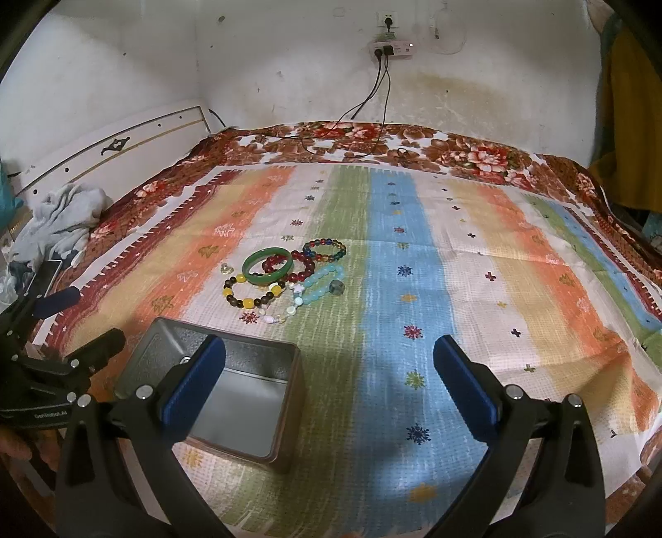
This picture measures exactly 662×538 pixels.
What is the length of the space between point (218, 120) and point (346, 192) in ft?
3.448

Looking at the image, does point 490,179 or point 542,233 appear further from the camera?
point 490,179

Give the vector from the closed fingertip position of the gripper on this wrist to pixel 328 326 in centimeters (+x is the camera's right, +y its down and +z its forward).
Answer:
(-0.4, 3.1, 15.7)

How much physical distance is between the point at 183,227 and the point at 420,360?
510 millimetres

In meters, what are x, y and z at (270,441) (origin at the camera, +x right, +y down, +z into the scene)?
(-0.051, 0.148, 0.175)

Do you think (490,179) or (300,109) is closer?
(490,179)

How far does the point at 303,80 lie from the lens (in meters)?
0.943

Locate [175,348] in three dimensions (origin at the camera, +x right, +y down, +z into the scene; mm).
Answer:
(-157, 81, 212)

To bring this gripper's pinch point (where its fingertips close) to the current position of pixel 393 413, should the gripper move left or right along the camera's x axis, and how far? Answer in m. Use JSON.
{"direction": "right", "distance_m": 0.055}

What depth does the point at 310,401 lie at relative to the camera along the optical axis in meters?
0.211

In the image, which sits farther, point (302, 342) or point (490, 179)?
point (490, 179)

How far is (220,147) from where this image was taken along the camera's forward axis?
3.079ft

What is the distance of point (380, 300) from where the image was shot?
31.6cm

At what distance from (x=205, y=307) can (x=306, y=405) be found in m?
0.184

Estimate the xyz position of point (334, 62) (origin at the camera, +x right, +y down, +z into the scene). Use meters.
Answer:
(0.016, -0.913, 0.861)

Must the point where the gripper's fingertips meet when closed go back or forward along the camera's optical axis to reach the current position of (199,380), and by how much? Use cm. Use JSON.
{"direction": "back", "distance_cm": 5.0}

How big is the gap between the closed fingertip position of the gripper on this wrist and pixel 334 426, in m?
0.118

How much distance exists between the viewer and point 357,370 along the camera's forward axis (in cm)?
23.7

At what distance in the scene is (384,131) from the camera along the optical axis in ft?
3.147

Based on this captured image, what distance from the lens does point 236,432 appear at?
179mm

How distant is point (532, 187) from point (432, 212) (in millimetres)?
622

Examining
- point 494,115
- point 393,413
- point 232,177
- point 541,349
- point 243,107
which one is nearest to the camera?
point 393,413

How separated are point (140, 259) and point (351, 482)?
0.486 m

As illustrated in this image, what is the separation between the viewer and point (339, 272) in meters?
0.360

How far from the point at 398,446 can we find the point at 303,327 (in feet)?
0.548

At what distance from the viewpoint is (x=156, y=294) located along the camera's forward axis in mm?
310

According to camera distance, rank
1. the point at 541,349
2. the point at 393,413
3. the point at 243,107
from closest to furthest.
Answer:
1. the point at 393,413
2. the point at 541,349
3. the point at 243,107
